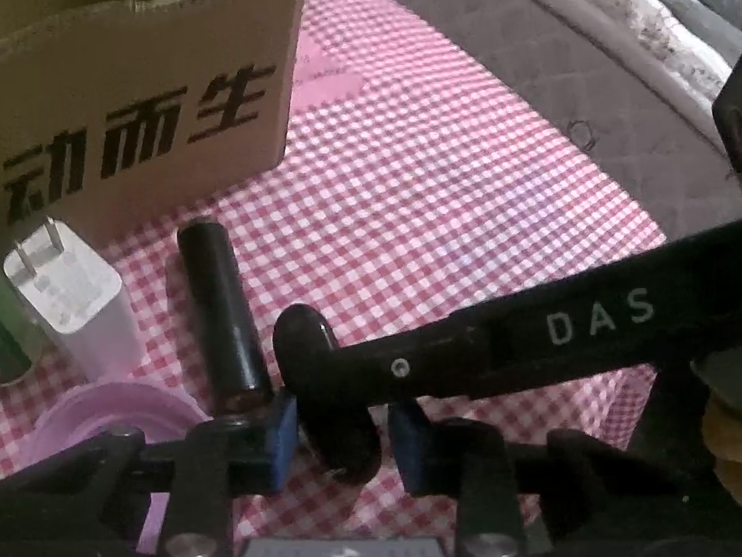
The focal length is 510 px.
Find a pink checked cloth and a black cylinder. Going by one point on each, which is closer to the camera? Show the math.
Pink checked cloth: pixel (420, 193), depth ≈ 26.2 cm
Black cylinder: pixel (222, 319), depth ≈ 18.3 cm
Compare the depths: 18.3 < 26.2
Closer: black cylinder
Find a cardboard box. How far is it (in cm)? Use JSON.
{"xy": [85, 57], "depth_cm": 13.7}
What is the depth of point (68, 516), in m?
0.061
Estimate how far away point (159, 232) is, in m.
0.223
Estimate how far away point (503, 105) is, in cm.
32.5
